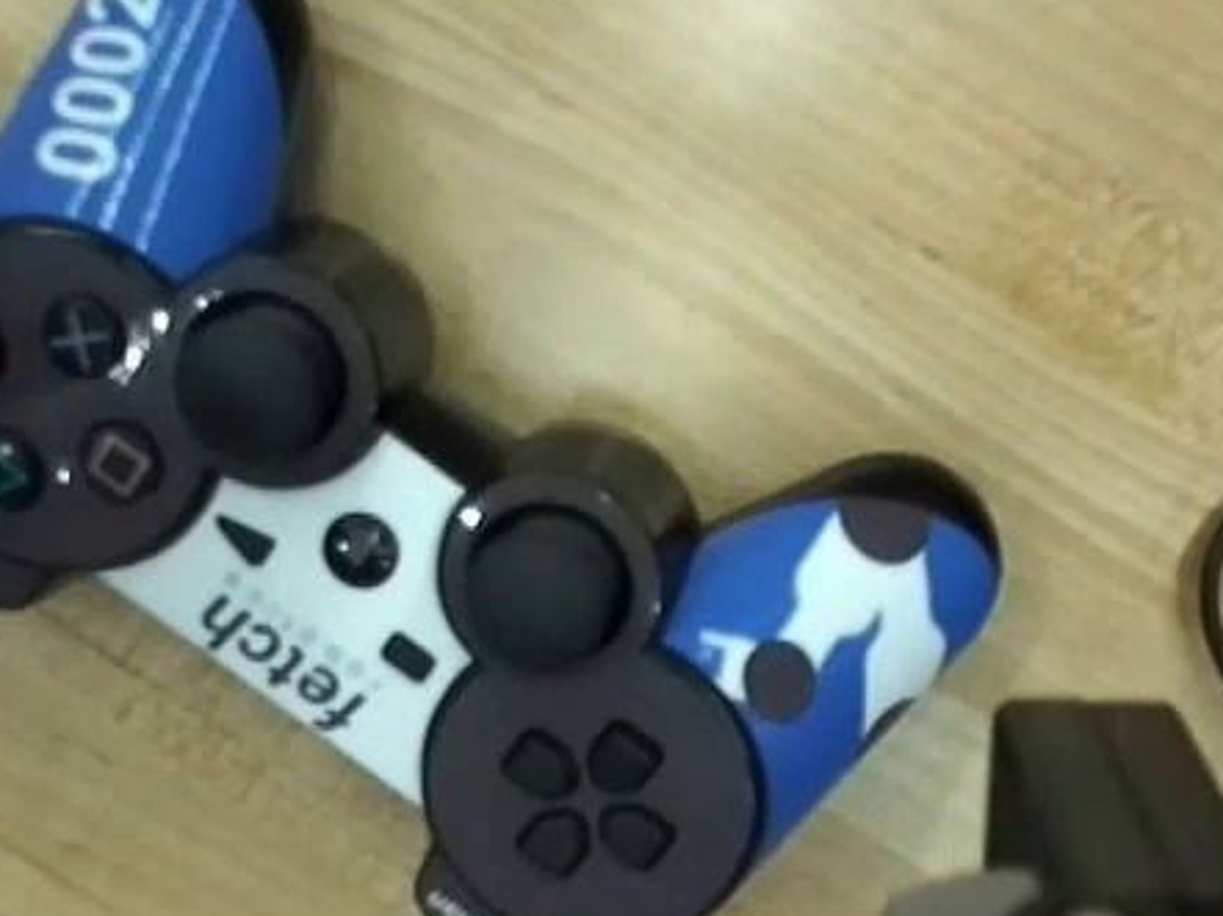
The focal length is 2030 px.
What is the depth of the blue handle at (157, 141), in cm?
26.5
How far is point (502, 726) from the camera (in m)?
0.275
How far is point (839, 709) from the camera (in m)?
0.279
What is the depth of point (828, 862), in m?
0.325
